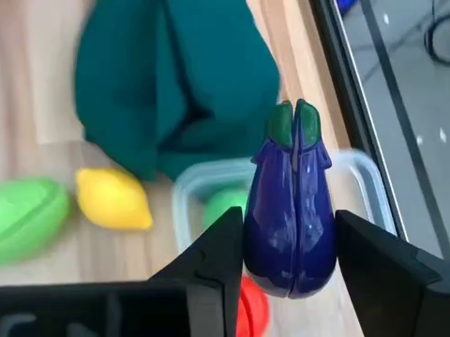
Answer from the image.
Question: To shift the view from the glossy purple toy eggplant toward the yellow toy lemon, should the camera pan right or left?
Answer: left

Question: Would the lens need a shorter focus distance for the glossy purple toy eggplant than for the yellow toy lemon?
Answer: yes

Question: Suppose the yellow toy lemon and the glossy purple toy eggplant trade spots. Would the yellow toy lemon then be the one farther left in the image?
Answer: no

